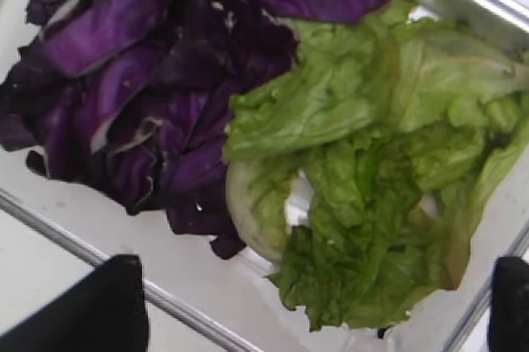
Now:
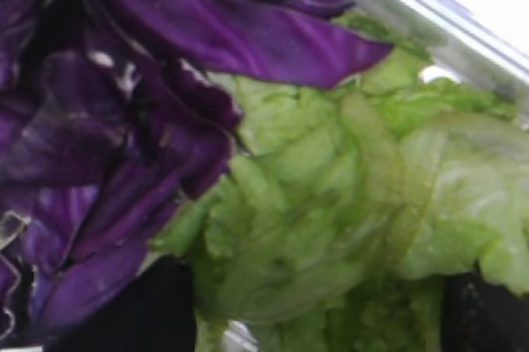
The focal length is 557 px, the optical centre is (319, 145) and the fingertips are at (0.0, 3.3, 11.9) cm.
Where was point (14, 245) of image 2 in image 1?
[150, 139]
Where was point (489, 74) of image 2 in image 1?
[453, 6]
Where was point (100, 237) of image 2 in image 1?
[207, 132]
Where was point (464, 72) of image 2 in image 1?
[438, 9]
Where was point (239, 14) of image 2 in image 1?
out of view
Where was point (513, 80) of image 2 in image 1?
[467, 5]
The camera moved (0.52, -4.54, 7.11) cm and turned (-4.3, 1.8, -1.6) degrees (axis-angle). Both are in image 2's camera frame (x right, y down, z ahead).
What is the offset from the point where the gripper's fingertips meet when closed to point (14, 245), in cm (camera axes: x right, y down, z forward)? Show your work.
Same point in image 1: (150, 139)
Lens distortion: small
With the camera's turn undone = (150, 139) rotated by (4.3, -1.8, 1.6) degrees = (131, 92)
Disparity in y = 92 - 245 = -153 px
Pixels from centre = 92 - 145 = -53 px
Depth = (focal length × move down - pixels from centre × move ahead) / disparity = (557 × (-4.54) - (-53) × 7.11) / (-153) = (-2528.78 - (-376.83)) / (-153) = -2151.95 / (-153) = 14.1 cm
Right of the camera = (x - centre x) × depth / focal length = (14 - 319) × 14.1 / 557 = -7.7 cm
Down from the camera = (y - centre y) × depth / focal length = (245 - 145) × 14.1 / 557 = 2.5 cm
Offset = (right, down, depth) - fingertips = (-7.7, 2.5, 14.1) - (0.0, 3.3, 11.9) = (-7.7, -0.8, 2.2) cm
Would closing now pinch that exact spot? no
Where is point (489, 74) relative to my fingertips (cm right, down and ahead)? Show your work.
Same point in image 1: (453, 6)
Lens distortion: small
With the camera's turn undone = (453, 6) rotated by (4.3, -1.8, 1.6) degrees = (442, -35)
Disparity in y = -35 - 74 = -109 px
Pixels from centre = -35 - 145 = -180 px
Depth = (focal length × move down - pixels from centre × move ahead) / disparity = (557 × (-4.54) - (-180) × 7.11) / (-109) = (-2528.78 - (-1279.8)) / (-109) = -1248.98 / (-109) = 11.5 cm
Right of the camera = (x - centre x) × depth / focal length = (489 - 319) × 11.5 / 557 = 3.5 cm
Down from the camera = (y - centre y) × depth / focal length = (74 - 145) × 11.5 / 557 = -1.5 cm
Offset = (right, down, depth) - fingertips = (3.5, -1.5, 11.5) - (0.0, 3.3, 11.9) = (3.5, -4.8, -0.4) cm
Would closing now pinch that exact spot? no
